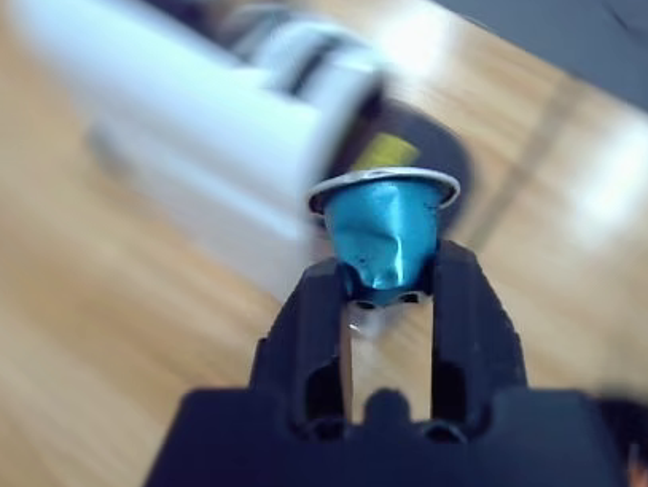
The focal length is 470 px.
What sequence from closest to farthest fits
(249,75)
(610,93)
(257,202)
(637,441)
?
1. (249,75)
2. (257,202)
3. (637,441)
4. (610,93)

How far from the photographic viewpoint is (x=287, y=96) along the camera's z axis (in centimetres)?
22.9

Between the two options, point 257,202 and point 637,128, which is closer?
point 257,202

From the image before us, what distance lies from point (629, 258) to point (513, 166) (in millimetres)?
149

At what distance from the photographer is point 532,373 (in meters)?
0.384

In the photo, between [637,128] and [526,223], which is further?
[637,128]

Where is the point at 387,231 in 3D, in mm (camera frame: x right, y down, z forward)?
(16, -3, 119)

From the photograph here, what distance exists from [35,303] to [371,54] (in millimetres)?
336

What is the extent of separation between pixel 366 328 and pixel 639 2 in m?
2.117

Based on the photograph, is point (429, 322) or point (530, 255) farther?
point (530, 255)

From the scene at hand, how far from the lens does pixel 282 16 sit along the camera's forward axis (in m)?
0.246

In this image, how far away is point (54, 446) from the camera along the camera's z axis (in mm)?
355

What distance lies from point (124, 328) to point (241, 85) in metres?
0.248

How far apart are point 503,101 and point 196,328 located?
401mm

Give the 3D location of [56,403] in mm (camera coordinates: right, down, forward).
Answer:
(-198, 120, 370)

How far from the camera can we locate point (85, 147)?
483 mm

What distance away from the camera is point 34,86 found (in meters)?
0.517

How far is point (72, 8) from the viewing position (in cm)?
27.0

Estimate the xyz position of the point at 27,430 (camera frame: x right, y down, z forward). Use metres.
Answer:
(-0.215, 0.137, 0.361)

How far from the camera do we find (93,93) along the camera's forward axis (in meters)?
0.318

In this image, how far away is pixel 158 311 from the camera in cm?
40.6

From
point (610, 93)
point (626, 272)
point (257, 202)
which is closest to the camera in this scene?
point (257, 202)

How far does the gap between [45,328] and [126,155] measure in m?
0.152
